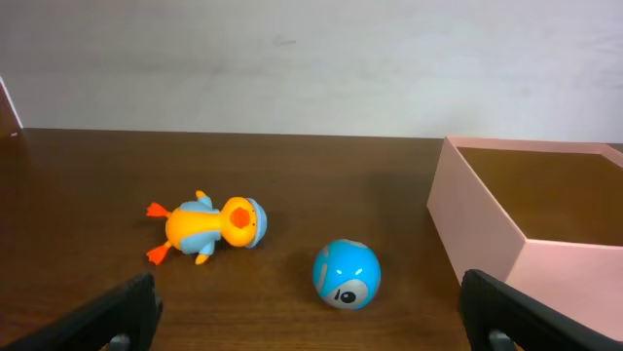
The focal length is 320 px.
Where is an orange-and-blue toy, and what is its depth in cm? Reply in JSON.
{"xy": [198, 223], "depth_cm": 31.1}
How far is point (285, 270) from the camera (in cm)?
32.2
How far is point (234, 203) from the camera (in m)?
0.328
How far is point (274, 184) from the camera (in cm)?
46.3
